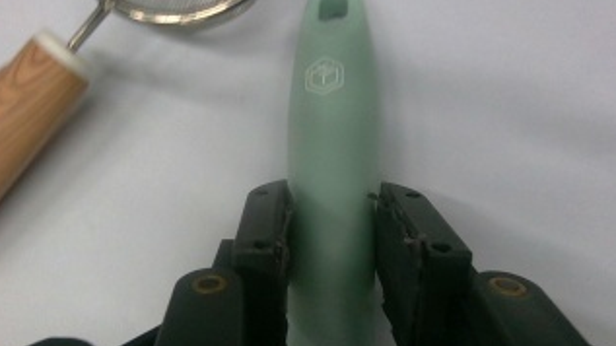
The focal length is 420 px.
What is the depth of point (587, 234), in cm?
12.2
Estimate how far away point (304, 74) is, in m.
0.115
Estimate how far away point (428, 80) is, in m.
0.136
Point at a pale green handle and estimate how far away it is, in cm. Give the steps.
Position in the image: (333, 107)
Edges: (296, 199), (372, 201)
Size in pixels = sqrt((372 - 296)**2 + (201 - 199)**2) = 76 px
True size ~ 1.8 cm
Distance from the camera = focal length * true size / size in pixels = 420 * 1.8 / 76 = 9.9 cm
